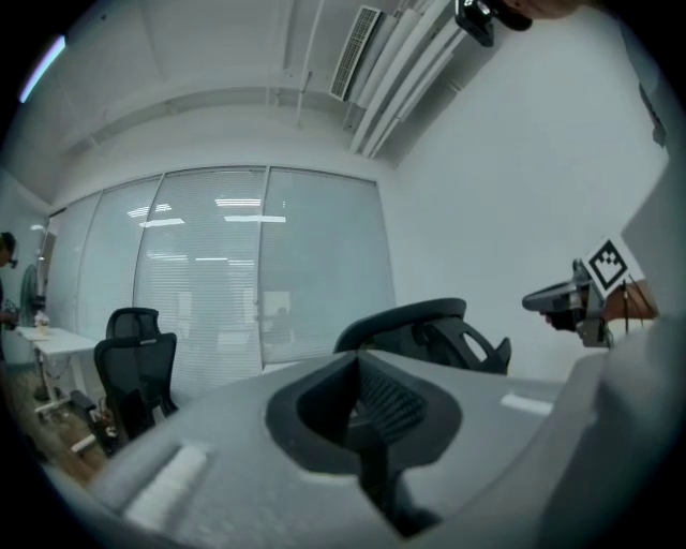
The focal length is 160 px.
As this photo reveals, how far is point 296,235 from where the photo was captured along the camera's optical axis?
1.166m

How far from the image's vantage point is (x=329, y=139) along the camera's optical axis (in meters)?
1.456

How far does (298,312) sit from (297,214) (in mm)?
744

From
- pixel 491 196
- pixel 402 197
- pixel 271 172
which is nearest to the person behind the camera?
pixel 491 196

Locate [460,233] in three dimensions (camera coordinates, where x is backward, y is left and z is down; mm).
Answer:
(-995, -785, -288)

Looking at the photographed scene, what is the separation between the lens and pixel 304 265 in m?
1.146

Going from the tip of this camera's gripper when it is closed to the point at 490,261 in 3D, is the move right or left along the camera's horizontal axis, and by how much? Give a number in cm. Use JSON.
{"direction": "right", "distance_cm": 85.2}

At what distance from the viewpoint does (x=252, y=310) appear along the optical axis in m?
0.970

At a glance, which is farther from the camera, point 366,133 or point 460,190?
point 366,133

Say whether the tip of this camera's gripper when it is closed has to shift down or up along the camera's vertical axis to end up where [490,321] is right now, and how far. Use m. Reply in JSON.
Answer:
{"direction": "down", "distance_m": 0.238}

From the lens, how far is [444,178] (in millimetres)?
1071

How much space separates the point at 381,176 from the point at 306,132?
0.954 metres

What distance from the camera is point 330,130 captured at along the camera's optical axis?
4.903ft

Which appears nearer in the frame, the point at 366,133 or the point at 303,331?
the point at 303,331

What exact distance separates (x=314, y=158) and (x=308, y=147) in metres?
0.168

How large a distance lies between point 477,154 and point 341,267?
1288mm

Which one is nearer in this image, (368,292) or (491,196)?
(491,196)

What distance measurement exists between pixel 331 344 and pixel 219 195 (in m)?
1.454

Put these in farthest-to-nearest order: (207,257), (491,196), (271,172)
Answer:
(271,172) > (207,257) > (491,196)

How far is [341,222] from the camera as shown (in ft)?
4.303

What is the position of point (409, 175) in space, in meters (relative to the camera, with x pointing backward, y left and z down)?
(-1.446, -0.620, -1.008)

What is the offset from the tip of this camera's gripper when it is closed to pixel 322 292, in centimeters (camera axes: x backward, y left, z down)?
(-104.1, 20.3, 7.9)

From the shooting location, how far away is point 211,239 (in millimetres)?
948

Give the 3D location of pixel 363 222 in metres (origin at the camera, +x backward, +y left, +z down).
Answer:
(-1.388, -0.130, -0.455)

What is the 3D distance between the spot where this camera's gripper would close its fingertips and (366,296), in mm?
1161

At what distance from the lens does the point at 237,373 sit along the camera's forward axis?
2.785 ft

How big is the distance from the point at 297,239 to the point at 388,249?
0.778 metres
